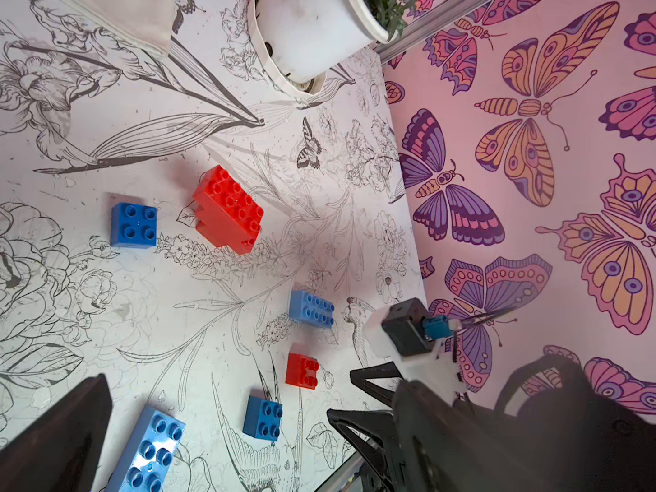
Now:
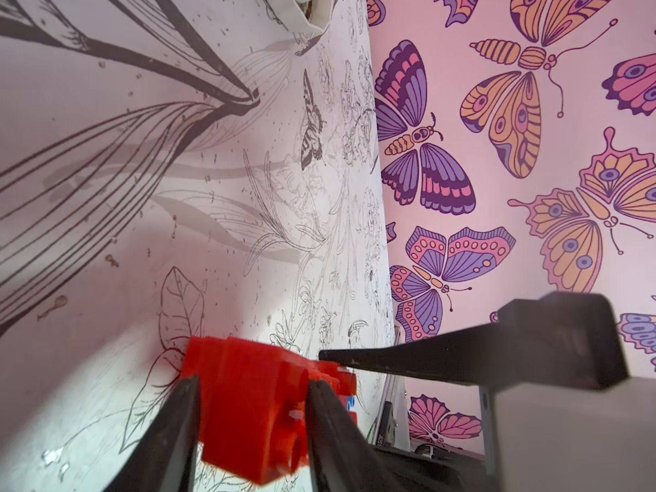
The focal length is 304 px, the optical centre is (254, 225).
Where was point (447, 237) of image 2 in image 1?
[483, 267]
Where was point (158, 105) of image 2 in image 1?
[207, 113]
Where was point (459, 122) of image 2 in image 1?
[476, 164]
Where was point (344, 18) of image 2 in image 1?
[352, 94]
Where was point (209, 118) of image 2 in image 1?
[231, 123]
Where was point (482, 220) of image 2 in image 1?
[514, 248]
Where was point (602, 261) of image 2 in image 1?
[652, 284]
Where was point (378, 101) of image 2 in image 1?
[404, 155]
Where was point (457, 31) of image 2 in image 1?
[462, 97]
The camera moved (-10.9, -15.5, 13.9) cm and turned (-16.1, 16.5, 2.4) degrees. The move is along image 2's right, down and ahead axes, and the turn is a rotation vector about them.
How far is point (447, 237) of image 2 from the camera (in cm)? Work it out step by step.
Same point in image 1: (483, 267)
Lens distortion: small
Corrected for the turn = (483, 267) rotated by (16.1, -16.5, -2.4) degrees = (368, 174)
Disparity in x = 368 - 447 = -79 px
Pixels from centre = 368 - 254 = 114 px
Depth = (focal length * move right - pixels from centre * move ahead) / disparity = (304 * (-10.9) - 114 * 13.9) / (-79) = (-3313.6 - 1584.6) / (-79) = -4898.2 / (-79) = 62.0 cm
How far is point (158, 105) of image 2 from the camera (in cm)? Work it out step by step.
Same point in image 1: (207, 113)
Lens distortion: small, but non-square pixels can throw off triangulation
Depth by eye ~ 13.3 cm
